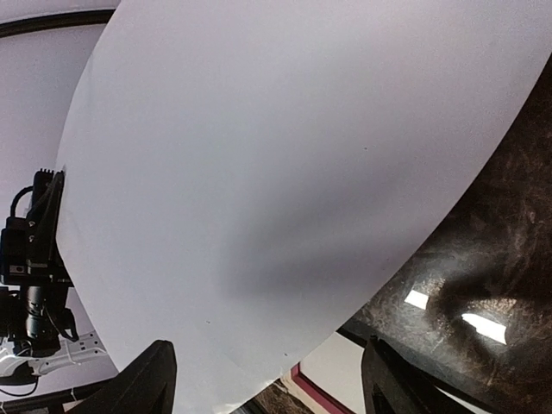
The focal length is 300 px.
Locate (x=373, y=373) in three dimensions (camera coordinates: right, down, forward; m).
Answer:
(0.035, 0.055, 0.083)

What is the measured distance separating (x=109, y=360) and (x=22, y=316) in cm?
54.7

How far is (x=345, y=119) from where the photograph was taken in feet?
0.301

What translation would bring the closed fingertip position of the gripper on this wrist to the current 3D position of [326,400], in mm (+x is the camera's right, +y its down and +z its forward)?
(34, 62, 53)

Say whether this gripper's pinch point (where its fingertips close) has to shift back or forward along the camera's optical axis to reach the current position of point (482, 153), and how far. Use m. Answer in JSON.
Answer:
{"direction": "back", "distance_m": 0.024}

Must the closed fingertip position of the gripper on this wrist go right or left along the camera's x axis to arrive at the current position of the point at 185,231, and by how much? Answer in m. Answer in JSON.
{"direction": "left", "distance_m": 0.037}

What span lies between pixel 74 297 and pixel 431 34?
833 mm

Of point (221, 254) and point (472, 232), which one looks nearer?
point (472, 232)

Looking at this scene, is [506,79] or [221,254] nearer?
[506,79]

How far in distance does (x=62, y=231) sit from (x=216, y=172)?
0.564ft

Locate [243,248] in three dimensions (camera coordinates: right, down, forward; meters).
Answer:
(-0.009, 0.016, 0.111)

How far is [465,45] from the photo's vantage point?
0.068 meters

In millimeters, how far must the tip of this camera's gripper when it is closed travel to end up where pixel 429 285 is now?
65

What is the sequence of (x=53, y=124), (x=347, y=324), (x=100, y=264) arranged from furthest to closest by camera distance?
(x=53, y=124) → (x=100, y=264) → (x=347, y=324)

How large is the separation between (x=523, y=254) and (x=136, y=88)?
202 mm

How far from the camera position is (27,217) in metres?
0.219

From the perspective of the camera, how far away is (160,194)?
0.134m

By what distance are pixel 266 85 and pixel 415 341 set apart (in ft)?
0.397

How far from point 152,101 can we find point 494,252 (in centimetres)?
17.0

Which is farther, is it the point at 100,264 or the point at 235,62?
the point at 100,264

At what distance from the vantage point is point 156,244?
136mm

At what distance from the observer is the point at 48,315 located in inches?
9.23

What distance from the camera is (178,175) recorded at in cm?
12.9

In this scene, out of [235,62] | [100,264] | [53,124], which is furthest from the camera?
[53,124]

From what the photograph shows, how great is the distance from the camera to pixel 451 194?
0.248ft

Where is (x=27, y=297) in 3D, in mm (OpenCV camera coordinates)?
(-242, 91, 219)

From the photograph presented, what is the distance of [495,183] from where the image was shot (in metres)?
0.071
